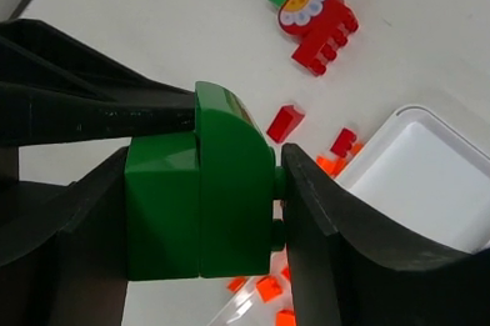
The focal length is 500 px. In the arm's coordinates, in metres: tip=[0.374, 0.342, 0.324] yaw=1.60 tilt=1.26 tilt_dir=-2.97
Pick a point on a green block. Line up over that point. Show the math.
Green block: pixel (235, 156)
Spot straight below the gripper: (211, 156)
Error right in the image ≈ 0.016 m
Error up in the image ≈ -0.005 m
Image right, in the arm's axes = (cos(yaw), sin(yaw)) = (cos(1.60), sin(1.60)) = (-0.029, 1.000)
Image up, in the arm's axes = (-sin(yaw), cos(yaw)) = (-1.000, -0.029)
Move = error right × image right + error up × image up = 0.016 × (-0.029, 1.000) + (-0.005) × (-1.000, -0.029) = (0.005, 0.016) m
New position = tip + move = (0.374, 0.342) + (0.005, 0.016) = (0.379, 0.358) m
Distance to move = √(0.005² + 0.016²) = 0.017 m
Lined up before the move (within 0.02 m)? 0.017 < 0.02, so yes
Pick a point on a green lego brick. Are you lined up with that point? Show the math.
Green lego brick: pixel (164, 212)
Spot straight below the gripper: (211, 156)
Error right in the image ≈ -0.003 m
Error up in the image ≈ -0.019 m
Image right, in the arm's axes = (cos(yaw), sin(yaw)) = (cos(1.60), sin(1.60)) = (-0.029, 1.000)
Image up, in the arm's axes = (-sin(yaw), cos(yaw)) = (-1.000, -0.029)
Move = error right × image right + error up × image up = -0.003 × (-0.029, 1.000) + (-0.019) × (-1.000, -0.029) = (0.019, -0.002) m
New position = tip + move = (0.374, 0.342) + (0.019, -0.002) = (0.393, 0.340) m
Distance to move = √(0.019² + (-0.002)²) = 0.019 m
Lined up (within 0.02 m)? 0.019 < 0.02, so yes
